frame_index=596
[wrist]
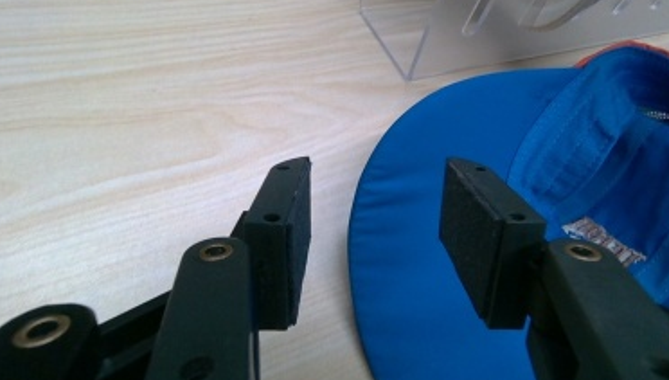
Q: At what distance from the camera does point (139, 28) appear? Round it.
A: Approximately 21 centimeters
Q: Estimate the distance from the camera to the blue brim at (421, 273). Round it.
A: Approximately 15 centimeters
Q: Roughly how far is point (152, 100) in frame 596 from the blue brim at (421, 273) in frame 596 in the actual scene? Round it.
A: Approximately 14 centimeters
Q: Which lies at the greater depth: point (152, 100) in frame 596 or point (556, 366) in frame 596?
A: Point (152, 100) in frame 596
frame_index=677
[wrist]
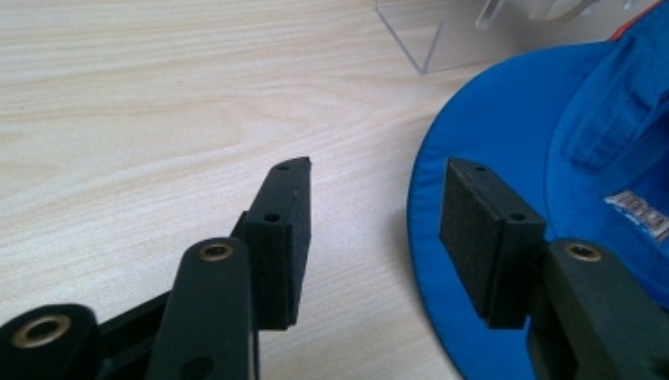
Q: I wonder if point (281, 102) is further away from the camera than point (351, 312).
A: Yep
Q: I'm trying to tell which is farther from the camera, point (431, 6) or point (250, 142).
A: Point (431, 6)
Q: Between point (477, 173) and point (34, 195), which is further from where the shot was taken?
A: Point (34, 195)
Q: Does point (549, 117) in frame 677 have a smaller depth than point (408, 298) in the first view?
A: Nope
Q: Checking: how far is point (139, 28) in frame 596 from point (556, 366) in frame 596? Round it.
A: Approximately 23 centimeters
